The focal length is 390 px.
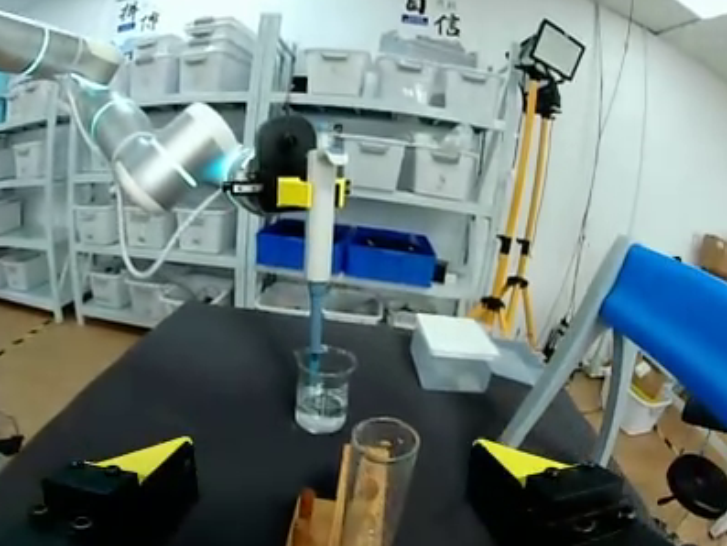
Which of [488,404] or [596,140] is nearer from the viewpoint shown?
[488,404]

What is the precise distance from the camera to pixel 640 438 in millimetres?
1589

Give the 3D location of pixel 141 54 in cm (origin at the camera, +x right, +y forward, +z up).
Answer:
(-114.5, 158.0, 121.4)

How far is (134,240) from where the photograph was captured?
1.88 metres

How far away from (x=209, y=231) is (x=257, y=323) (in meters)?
1.38

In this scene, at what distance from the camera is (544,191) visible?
7.307 ft

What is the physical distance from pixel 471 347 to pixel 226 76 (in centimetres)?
182.3

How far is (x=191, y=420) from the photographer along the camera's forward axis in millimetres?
381

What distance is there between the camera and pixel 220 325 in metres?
0.64

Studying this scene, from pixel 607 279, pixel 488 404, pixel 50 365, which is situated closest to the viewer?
pixel 607 279

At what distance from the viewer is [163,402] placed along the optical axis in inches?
15.84

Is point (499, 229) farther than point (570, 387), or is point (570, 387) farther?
point (570, 387)

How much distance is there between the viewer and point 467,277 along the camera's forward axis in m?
2.05

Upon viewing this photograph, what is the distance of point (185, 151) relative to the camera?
0.48m

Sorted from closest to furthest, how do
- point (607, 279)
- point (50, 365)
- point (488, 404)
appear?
point (607, 279), point (488, 404), point (50, 365)

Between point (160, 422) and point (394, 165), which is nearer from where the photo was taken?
point (160, 422)

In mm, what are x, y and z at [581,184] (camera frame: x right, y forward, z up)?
(1427, 2201, 606)

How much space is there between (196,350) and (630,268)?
555mm

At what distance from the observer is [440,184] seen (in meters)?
1.71

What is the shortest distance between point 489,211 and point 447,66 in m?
0.71

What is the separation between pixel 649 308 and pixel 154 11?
3052 mm

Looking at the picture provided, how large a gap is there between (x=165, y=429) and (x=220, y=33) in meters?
1.89

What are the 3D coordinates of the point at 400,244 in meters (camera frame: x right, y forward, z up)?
(0.209, 2.202, 0.164)
